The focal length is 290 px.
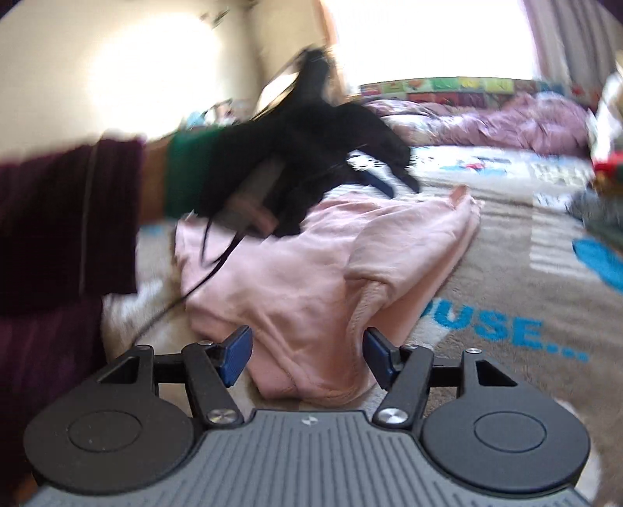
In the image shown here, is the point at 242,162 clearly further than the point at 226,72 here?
No

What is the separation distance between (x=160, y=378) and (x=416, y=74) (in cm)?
210.6

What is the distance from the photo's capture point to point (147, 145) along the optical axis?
0.193m

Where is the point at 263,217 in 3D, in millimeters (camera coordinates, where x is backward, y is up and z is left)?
(-210, 33, 33)

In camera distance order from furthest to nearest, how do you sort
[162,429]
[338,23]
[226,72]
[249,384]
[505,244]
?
[226,72]
[338,23]
[505,244]
[249,384]
[162,429]

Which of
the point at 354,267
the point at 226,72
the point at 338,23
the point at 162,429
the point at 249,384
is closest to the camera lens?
the point at 162,429

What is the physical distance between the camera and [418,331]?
0.186 meters

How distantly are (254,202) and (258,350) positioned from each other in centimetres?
10.7

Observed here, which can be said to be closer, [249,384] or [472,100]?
[249,384]

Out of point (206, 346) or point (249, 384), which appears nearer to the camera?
point (206, 346)

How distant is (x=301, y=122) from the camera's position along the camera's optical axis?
204mm

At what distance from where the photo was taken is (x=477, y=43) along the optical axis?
119.0 cm

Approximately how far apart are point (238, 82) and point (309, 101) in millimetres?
2470

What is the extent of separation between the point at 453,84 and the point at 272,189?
1806 millimetres

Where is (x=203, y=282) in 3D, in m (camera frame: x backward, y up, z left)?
(-0.289, -0.020, 0.109)

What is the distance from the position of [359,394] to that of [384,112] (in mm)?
1776

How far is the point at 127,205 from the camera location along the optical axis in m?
0.183

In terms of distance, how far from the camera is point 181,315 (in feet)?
0.870

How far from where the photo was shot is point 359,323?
178 mm

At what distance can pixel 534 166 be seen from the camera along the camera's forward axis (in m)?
0.650

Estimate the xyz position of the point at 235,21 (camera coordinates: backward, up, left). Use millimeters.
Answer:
(-1895, 2198, 651)

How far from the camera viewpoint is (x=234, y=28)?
6.277 feet

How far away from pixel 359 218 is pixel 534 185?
17.03 inches
